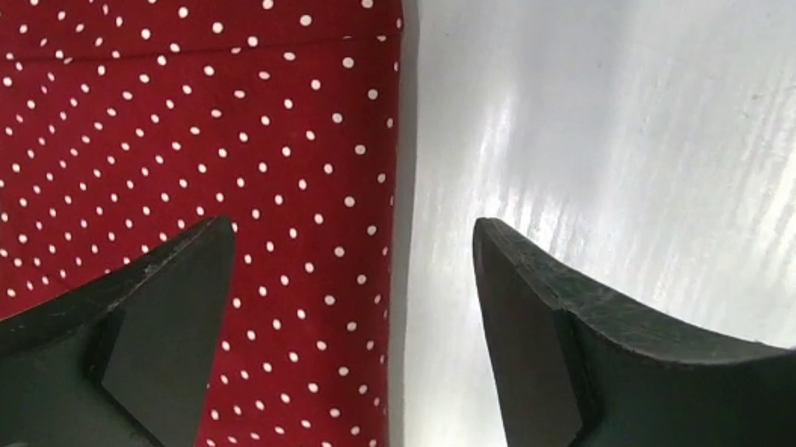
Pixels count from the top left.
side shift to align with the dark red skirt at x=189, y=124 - Left 61 mm
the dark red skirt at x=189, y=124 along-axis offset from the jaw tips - 64 mm
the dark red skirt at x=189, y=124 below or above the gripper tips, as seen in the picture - Above
